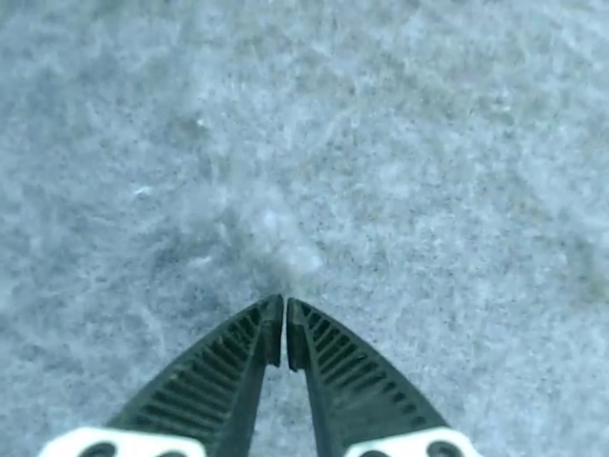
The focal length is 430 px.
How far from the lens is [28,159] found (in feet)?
0.45

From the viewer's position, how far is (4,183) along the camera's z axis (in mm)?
136

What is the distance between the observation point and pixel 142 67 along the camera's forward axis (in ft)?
0.47

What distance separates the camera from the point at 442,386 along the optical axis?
0.434 ft

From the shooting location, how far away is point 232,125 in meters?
0.14

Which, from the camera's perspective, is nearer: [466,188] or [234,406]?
[234,406]

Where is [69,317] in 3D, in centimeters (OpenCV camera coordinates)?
(-7.5, 2.7, 13.1)

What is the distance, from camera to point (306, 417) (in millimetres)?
129

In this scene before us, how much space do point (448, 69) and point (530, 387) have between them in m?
0.11

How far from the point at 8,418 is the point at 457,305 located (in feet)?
0.46

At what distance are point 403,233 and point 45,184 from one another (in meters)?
0.12

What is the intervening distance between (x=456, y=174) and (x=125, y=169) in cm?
10.8

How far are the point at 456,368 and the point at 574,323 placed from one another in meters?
0.04

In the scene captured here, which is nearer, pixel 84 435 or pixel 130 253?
pixel 84 435

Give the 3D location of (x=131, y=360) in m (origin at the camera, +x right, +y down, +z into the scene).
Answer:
(-0.055, 0.040, 0.130)

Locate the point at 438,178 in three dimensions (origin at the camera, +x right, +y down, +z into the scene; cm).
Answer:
(4.0, -1.7, 14.1)

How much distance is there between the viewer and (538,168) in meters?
0.14

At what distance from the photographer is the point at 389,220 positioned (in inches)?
5.46

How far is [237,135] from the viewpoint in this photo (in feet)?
0.46

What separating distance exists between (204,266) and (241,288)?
14 mm
